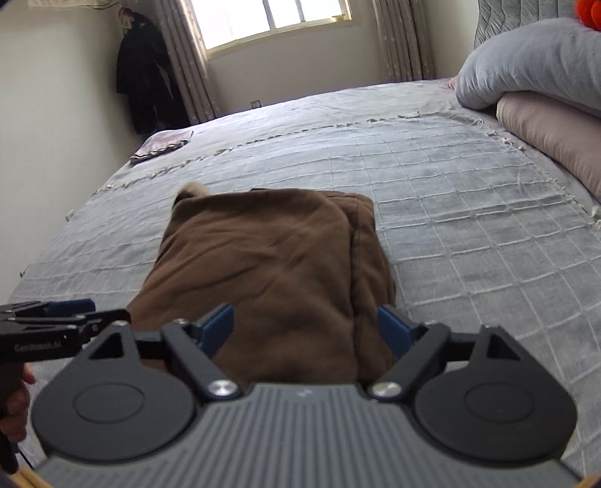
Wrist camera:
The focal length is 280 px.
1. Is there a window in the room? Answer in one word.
Yes
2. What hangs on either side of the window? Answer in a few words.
Patterned curtains
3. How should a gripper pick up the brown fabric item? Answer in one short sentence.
Pinch a fold of the fabric gently and lift it slowly.
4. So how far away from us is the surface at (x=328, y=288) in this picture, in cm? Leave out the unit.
19.9
